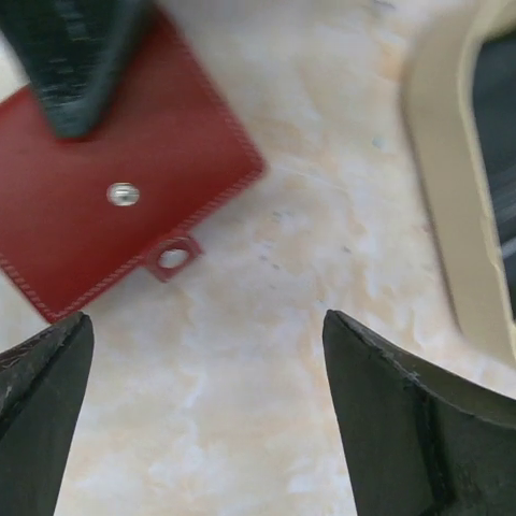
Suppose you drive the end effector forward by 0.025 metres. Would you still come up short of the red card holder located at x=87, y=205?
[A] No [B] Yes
B
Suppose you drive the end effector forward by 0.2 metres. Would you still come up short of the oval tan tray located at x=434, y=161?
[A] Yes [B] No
B
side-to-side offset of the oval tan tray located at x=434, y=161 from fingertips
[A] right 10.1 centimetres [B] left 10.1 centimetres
A
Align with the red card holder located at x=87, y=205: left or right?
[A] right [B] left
B
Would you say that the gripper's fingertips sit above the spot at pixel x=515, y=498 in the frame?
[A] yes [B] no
A
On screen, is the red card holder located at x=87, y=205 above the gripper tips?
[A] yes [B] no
A
